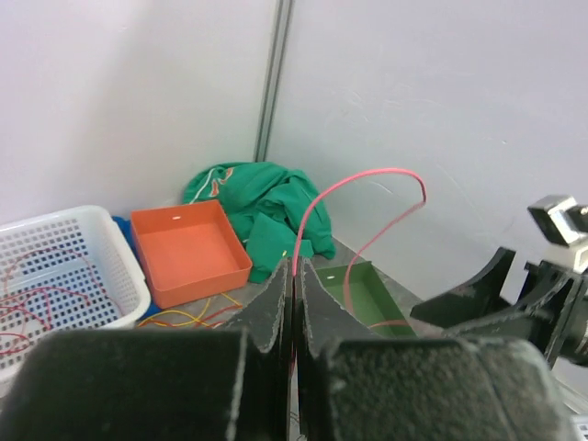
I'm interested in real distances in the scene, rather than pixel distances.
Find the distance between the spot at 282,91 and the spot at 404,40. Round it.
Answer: About 0.33 meters, straight-line.
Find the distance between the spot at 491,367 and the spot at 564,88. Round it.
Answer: About 0.67 meters, straight-line.
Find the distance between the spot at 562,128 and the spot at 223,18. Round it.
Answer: About 0.63 meters, straight-line.
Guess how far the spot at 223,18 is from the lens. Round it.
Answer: About 0.70 meters.
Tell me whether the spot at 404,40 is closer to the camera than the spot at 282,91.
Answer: Yep
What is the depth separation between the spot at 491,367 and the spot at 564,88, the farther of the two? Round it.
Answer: Something like 0.51 meters.
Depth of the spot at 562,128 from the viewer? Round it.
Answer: Looks like 0.56 meters.
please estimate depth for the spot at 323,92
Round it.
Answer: Roughly 0.81 meters.
